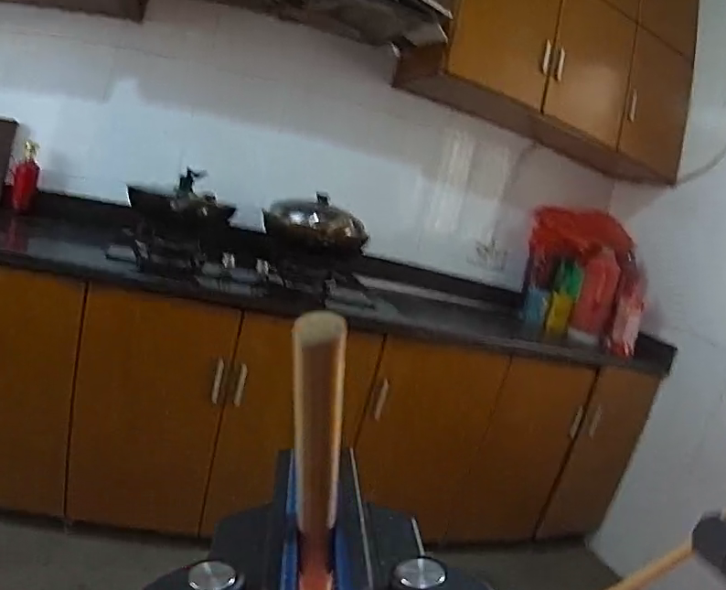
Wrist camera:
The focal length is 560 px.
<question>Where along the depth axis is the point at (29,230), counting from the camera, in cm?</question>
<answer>approx. 133.9cm</answer>
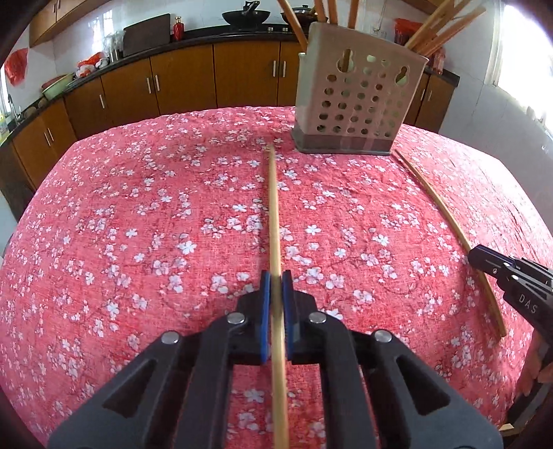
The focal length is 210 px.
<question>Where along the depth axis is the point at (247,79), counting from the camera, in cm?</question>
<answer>approx. 102.6cm</answer>
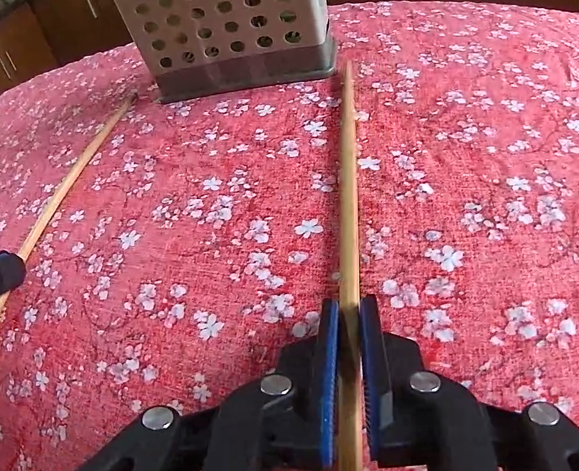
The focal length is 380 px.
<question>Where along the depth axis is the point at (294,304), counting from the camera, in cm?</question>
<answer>approx. 13.8cm</answer>
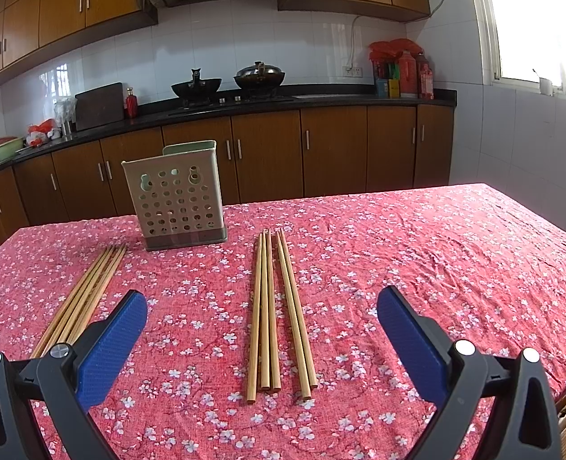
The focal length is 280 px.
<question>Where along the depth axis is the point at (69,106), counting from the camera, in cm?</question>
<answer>approx. 143.6cm</answer>
